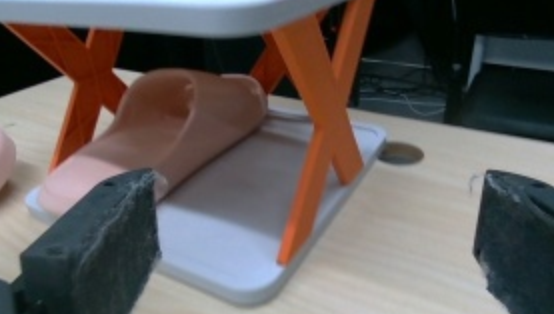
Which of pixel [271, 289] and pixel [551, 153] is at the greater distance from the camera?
Pixel [551, 153]
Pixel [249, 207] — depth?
~33.5 cm
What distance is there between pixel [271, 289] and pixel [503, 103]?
~98.3 cm
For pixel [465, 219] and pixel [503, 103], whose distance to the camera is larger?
Pixel [503, 103]
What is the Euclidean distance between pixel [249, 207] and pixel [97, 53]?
~20.1 cm
